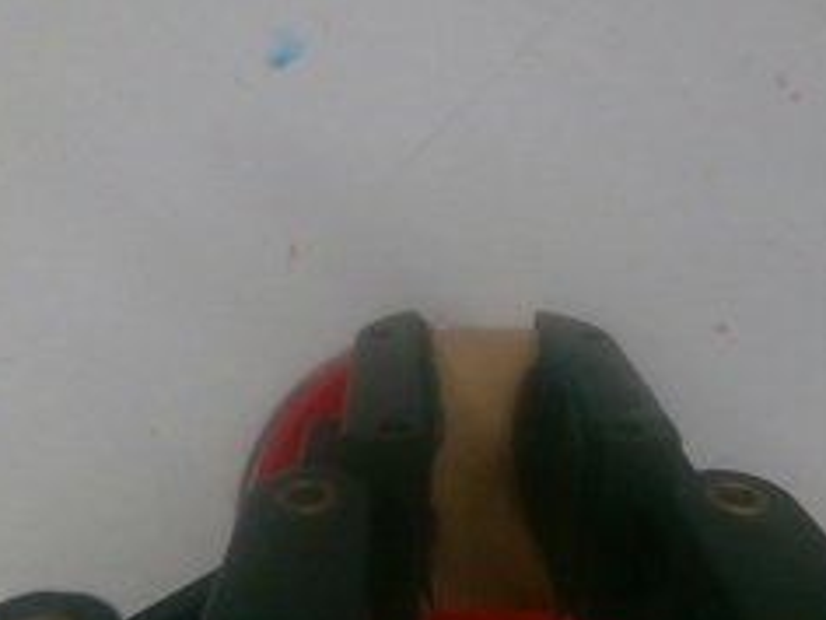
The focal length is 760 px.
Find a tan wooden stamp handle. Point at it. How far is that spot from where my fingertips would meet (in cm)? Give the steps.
Where the fingertips would meet: pixel (474, 415), depth ≈ 11.2 cm
Tan wooden stamp handle: pixel (481, 446), depth ≈ 9.8 cm
Ahead = object depth - fingertip depth = 9.8 - 11.2 = -1.4 cm
Right of the fingertips ≈ 0.0 cm
Down from the fingertips ≈ 0.3 cm
Total distance = √(ahead² + right² + down²) = √((-1.4)² + 0.0² + 0.3²) = 1.4 cm
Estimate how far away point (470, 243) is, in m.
0.180
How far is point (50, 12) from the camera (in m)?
0.197
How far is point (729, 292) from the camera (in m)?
0.181
